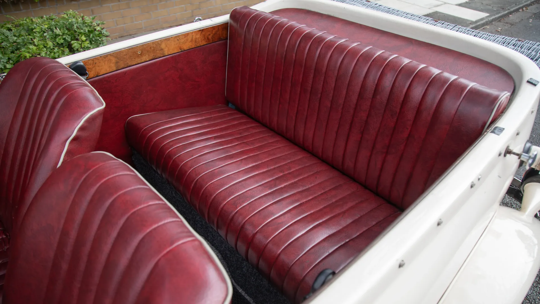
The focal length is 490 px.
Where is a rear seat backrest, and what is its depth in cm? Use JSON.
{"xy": [356, 104], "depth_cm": 176.5}
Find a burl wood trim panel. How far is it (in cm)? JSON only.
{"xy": [154, 49], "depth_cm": 207.9}
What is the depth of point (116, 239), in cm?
107.2
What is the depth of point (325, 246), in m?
1.554
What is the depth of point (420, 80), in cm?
160.8
